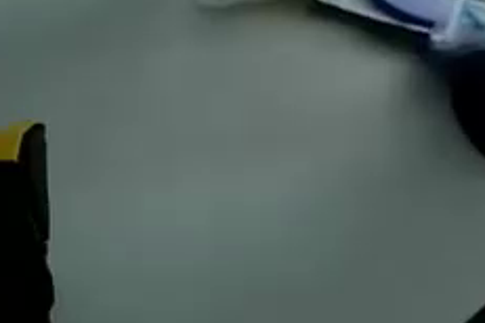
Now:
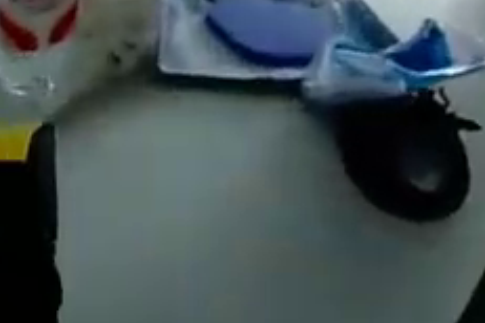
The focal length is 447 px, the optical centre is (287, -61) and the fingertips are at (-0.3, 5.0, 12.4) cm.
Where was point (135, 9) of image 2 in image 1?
out of view
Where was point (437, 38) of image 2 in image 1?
out of view
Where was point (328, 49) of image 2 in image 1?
[456, 12]
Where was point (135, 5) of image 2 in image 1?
out of view
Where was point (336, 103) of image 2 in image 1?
[458, 55]
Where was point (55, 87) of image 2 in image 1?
out of view
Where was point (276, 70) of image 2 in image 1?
[408, 24]
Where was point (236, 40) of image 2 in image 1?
out of view
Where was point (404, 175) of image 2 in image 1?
out of view
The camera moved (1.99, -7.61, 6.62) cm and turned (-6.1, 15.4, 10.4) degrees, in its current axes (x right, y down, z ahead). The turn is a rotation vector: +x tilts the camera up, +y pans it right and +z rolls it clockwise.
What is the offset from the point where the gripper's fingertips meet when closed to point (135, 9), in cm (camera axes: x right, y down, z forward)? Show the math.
Match in image 1: out of view, so can't triangulate
Depth ≈ 25.0 cm
Right of the camera ≈ -8.9 cm
Down from the camera ≈ 4.1 cm
Offset = (right, down, depth) - fingertips = (-8.9, 4.1, 25.0) - (-0.3, 5.0, 12.4) = (-8.6, -0.9, 12.6) cm
If I closed now, would that point be between the fingertips? no
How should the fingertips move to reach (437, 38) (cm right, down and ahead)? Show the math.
Match in image 1: out of view, so can't triangulate
Depth ≈ 34.8 cm
Right of the camera ≈ 12.4 cm
Down from the camera ≈ 8.2 cm
Offset = (right, down, depth) - fingertips = (12.4, 8.2, 34.8) - (-0.3, 5.0, 12.4) = (12.7, 3.2, 22.4) cm
If I closed now, would that point be between the fingertips? no
